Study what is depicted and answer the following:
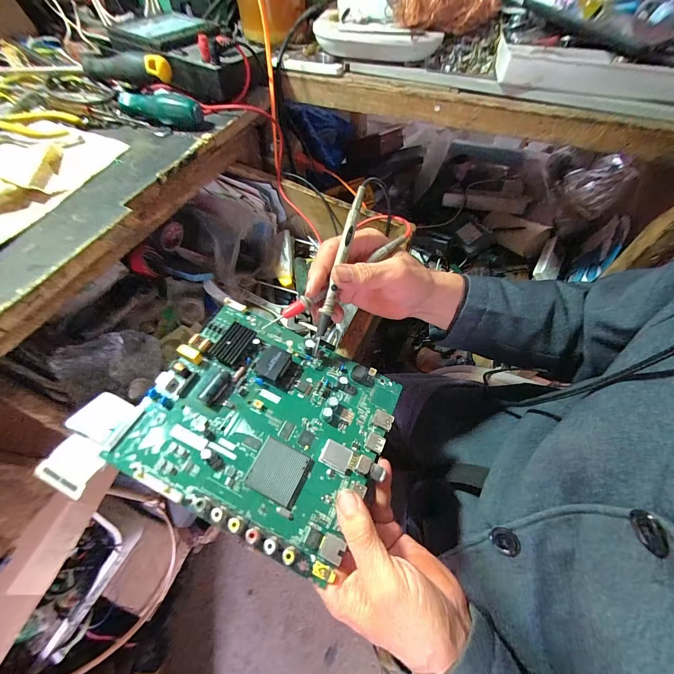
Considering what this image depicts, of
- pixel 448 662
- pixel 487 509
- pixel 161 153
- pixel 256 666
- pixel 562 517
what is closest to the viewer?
pixel 448 662

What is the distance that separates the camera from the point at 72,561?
576 mm

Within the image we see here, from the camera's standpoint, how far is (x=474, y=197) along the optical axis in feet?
2.364

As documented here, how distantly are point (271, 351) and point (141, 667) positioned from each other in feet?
2.967

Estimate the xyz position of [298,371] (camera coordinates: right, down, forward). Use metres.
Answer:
(-0.036, 0.033, 0.294)

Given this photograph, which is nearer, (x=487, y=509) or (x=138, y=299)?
(x=487, y=509)

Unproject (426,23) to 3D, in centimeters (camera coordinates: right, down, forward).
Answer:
(11.2, -39.0, 38.9)

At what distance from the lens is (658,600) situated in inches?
6.17

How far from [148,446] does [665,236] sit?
0.629m

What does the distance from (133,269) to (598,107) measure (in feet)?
1.918

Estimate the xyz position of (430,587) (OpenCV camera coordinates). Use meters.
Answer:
(0.061, 0.164, 0.205)

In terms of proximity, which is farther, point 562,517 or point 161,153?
point 161,153

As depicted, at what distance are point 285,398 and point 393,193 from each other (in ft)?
2.330

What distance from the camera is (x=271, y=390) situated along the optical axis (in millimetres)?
283

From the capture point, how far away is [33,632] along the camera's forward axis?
0.523m

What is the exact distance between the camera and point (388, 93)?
405mm

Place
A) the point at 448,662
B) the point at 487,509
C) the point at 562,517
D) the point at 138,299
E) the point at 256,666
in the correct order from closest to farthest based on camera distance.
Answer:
the point at 448,662 → the point at 562,517 → the point at 487,509 → the point at 138,299 → the point at 256,666

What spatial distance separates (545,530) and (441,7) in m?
0.568

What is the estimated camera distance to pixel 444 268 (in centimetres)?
73.3

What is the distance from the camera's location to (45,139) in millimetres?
329

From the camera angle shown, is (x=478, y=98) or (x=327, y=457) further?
(x=478, y=98)

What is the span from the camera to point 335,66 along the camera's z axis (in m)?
0.412

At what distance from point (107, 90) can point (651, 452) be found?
23.78 inches
